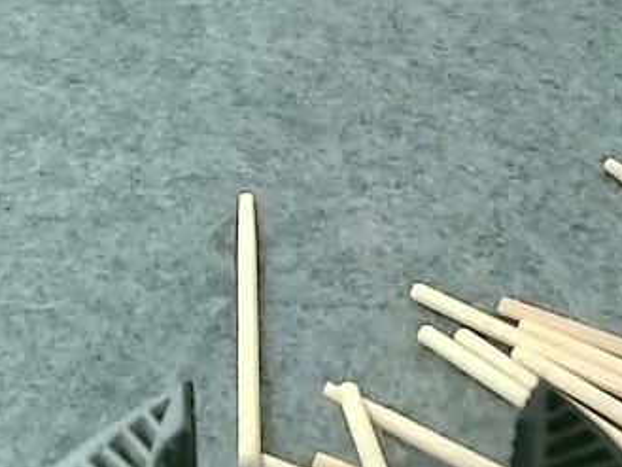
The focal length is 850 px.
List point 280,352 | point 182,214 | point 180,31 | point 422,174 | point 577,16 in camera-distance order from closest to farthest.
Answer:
point 280,352 < point 182,214 < point 422,174 < point 180,31 < point 577,16

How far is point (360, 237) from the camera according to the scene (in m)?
0.263

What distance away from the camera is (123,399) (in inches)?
8.61

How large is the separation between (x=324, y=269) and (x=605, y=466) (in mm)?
149

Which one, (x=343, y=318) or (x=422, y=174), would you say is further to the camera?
(x=422, y=174)

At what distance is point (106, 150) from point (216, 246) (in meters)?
0.051

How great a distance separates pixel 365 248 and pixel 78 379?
0.309 feet

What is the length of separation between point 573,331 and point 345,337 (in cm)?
6.6

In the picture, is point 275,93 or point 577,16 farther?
point 577,16

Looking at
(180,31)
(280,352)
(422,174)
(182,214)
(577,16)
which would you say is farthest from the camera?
(577,16)

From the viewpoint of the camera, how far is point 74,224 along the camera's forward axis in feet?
0.823

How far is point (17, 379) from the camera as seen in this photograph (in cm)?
21.8

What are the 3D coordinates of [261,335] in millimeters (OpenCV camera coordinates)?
(-14, 29, 237)

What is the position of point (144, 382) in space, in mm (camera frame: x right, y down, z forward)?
(-44, 40, 223)

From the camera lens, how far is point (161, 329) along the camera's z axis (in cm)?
23.3

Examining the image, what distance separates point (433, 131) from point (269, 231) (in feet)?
0.243

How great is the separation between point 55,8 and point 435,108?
141 mm

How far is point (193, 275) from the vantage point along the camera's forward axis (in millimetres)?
245

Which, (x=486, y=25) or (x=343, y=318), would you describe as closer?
(x=343, y=318)

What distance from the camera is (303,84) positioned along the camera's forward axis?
0.301 m

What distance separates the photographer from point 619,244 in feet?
0.908

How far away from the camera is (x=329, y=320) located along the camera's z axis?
24.3 centimetres

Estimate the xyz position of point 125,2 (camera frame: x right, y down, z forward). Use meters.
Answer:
(-0.068, -0.085, 0.315)
